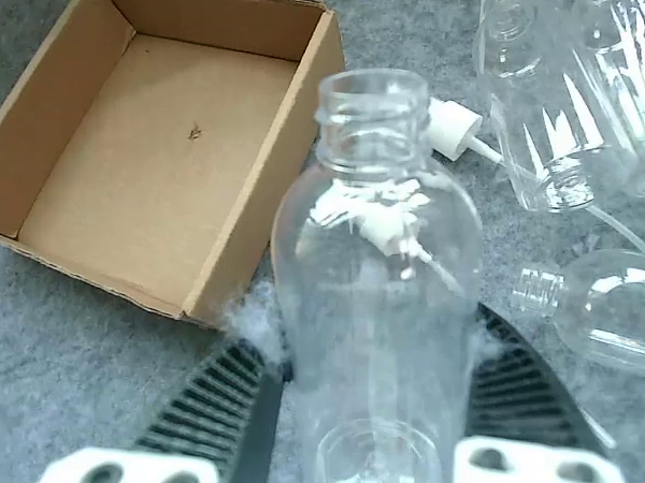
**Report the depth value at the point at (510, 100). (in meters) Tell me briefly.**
Roughly 0.231 m.

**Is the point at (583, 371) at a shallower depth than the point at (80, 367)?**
yes

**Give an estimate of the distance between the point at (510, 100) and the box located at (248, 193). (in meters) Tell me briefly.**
~0.132 m

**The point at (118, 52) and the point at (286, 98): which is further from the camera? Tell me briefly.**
the point at (118, 52)

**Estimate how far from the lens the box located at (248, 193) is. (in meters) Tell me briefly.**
About 0.197 m from the camera.

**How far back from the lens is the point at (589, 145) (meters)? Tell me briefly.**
Depth: 0.215 m.

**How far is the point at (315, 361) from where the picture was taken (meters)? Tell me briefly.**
The camera is 0.117 m from the point at (315, 361).

